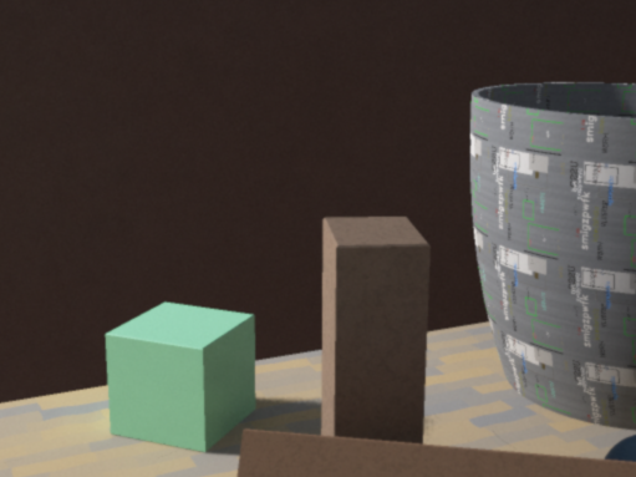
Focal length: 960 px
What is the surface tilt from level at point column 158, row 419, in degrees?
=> 90
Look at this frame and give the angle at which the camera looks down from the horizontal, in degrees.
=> 14
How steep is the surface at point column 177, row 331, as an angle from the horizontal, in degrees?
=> 0
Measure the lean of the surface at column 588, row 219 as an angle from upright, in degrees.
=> 5
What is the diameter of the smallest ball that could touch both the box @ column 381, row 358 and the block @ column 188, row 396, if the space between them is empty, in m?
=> 0.056
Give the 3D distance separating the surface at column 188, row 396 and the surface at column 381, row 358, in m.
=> 0.115
